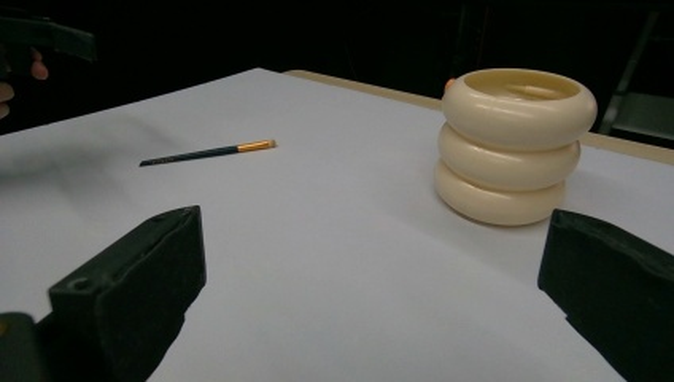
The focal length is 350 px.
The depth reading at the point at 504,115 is 22.2 cm.
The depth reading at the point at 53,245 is 27.6 cm.
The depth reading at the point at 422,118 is 45.2 cm.
